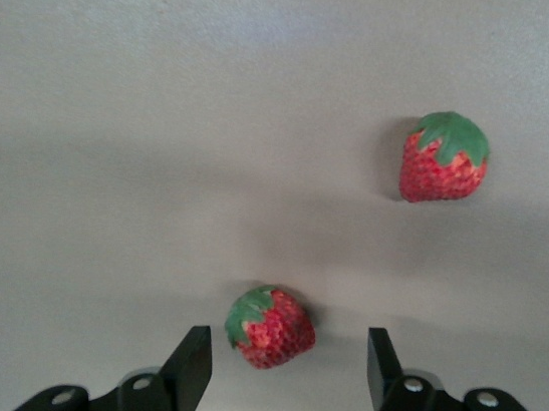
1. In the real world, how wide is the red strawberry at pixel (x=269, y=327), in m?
It measures about 0.033m.
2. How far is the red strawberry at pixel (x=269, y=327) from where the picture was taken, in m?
The depth is 0.157m.
